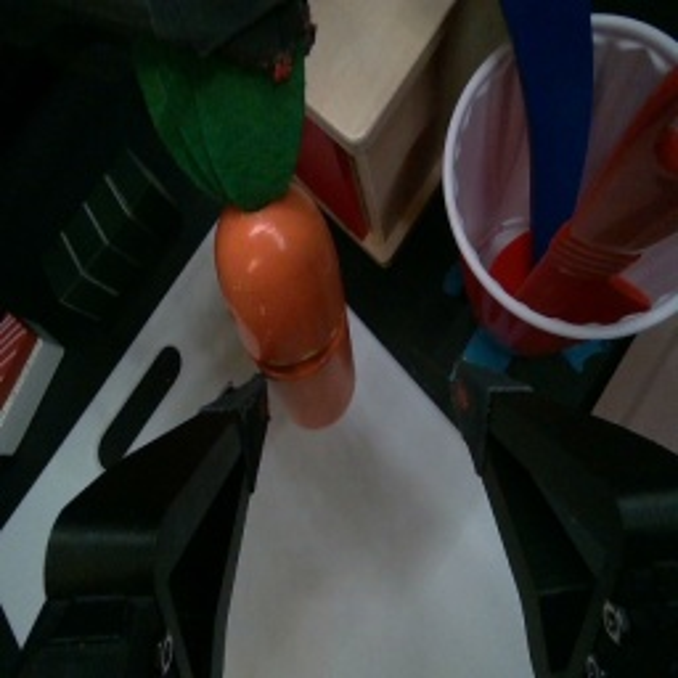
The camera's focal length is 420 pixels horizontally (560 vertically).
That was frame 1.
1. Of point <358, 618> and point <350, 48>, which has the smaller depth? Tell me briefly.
Point <350, 48>, it seems.
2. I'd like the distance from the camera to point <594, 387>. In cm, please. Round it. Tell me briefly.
23 cm, roughly.
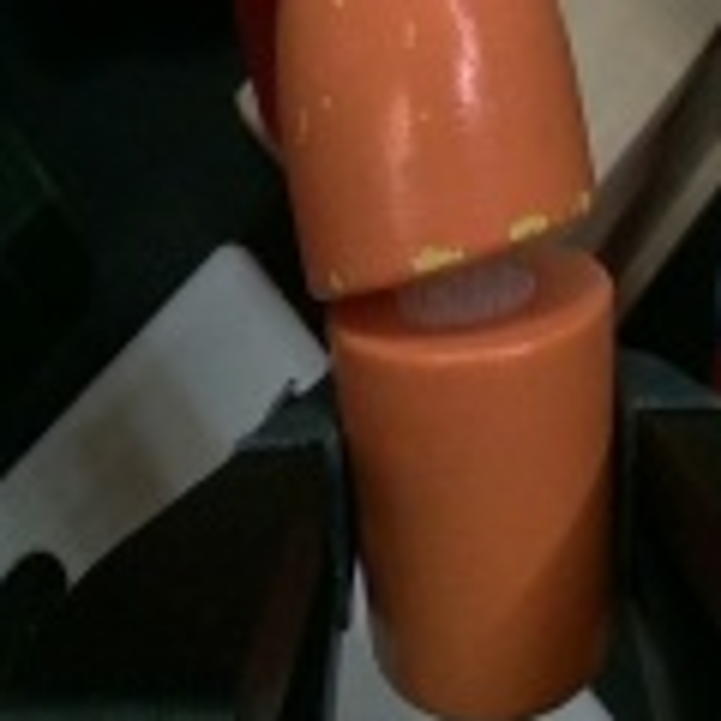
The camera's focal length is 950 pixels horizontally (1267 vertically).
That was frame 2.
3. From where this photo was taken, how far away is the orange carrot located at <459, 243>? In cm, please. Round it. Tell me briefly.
About 10 cm from the camera.
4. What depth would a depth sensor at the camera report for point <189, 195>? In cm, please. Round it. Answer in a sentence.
I'd estimate 35 cm.
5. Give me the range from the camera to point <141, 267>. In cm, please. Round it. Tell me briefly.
Maybe 35 cm.
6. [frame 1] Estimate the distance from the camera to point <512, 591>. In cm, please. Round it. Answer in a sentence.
Its depth is about 22 cm.
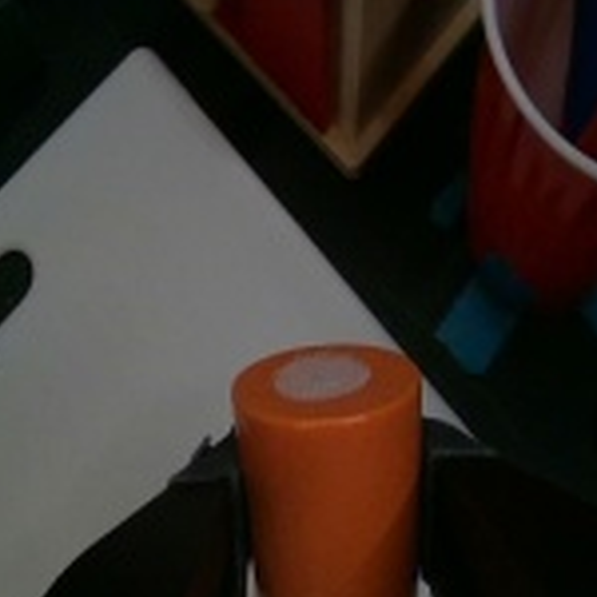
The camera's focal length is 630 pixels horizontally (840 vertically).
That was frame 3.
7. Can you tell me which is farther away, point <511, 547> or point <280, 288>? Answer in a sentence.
It would be point <280, 288>.
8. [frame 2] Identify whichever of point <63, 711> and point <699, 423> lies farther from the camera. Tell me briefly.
Point <699, 423>, by depth.
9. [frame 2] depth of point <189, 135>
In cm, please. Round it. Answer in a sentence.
That's 36 cm.
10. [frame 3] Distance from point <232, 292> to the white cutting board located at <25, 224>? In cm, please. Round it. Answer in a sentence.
It comes to 10 cm.
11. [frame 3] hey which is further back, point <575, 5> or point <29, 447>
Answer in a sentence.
Point <29, 447> is deeper.
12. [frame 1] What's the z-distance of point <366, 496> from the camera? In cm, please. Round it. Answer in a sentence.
It's roughly 25 cm from the lens.
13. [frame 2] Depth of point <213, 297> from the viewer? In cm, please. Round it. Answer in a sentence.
Its depth is about 34 cm.
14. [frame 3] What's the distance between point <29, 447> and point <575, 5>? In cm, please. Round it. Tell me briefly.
Around 25 cm.
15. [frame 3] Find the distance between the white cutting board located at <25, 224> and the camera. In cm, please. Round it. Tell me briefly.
Looks like 30 cm.
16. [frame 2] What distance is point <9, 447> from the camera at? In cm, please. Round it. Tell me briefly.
Around 33 cm.
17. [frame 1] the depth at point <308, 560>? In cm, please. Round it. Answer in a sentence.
It's roughly 25 cm from the lens.
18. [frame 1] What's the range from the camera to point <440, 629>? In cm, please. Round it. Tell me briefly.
Around 23 cm.
